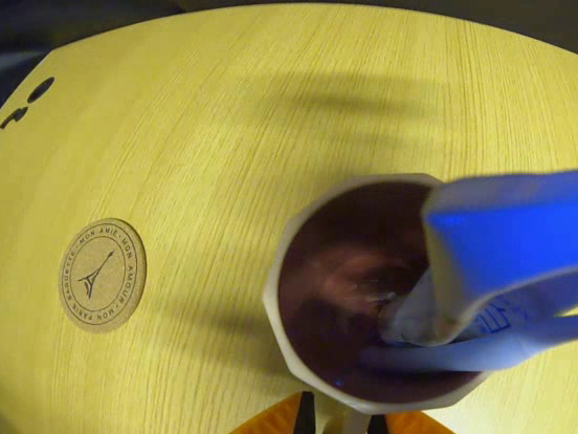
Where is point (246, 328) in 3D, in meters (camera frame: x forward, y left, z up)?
(0.182, 0.026, -0.071)

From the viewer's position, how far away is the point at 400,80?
0.781 ft

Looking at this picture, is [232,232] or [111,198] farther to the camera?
[111,198]

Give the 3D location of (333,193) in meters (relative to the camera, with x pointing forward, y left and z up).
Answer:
(0.107, -0.014, 0.009)

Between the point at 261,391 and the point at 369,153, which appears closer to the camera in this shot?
the point at 261,391

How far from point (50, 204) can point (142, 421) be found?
22.2 centimetres

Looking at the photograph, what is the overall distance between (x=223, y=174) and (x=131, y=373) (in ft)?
0.54

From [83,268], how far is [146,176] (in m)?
0.09

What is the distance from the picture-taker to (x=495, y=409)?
0.444ft

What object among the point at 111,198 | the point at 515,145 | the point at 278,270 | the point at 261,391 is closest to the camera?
the point at 278,270

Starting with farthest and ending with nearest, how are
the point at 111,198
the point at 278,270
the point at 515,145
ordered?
the point at 111,198, the point at 515,145, the point at 278,270

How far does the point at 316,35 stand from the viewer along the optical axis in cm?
27.8

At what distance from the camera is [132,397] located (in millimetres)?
175

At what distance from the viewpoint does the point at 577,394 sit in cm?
12.3

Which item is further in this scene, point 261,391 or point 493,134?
point 493,134

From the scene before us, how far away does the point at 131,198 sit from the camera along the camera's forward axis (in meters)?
0.23

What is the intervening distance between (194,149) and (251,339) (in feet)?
0.51

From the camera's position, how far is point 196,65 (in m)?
0.29

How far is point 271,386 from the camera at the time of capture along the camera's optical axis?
167 millimetres

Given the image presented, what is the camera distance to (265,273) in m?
0.19

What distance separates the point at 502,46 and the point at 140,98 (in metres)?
0.35

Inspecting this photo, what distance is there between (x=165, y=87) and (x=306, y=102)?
14.2 centimetres

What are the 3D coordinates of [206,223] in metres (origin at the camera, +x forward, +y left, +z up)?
(0.214, 0.053, -0.004)
